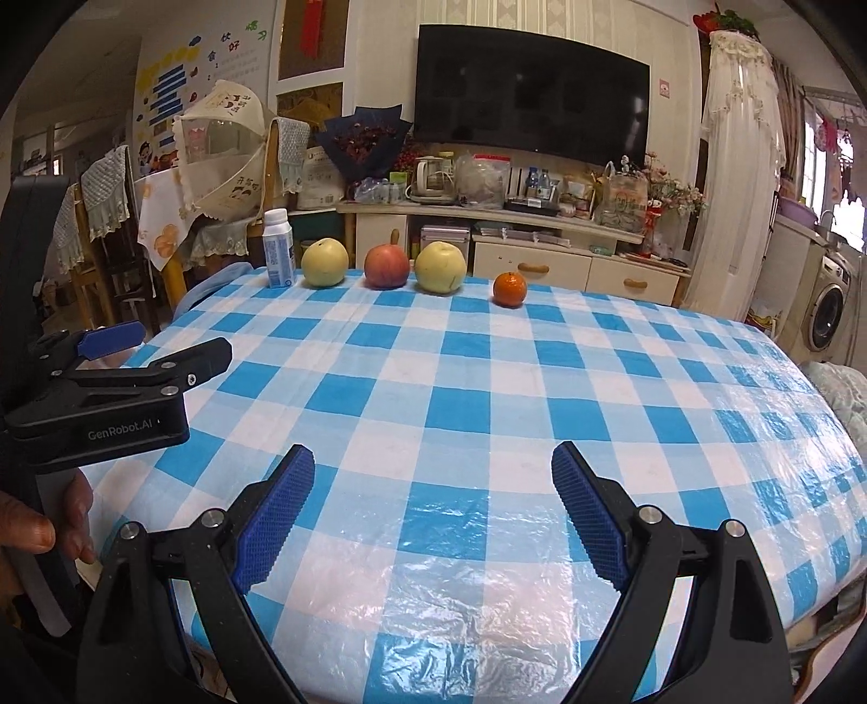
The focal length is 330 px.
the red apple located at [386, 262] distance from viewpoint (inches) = 19
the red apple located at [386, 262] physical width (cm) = 7
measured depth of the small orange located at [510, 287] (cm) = 47
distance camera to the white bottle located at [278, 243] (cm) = 48
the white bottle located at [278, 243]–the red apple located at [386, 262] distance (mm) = 188
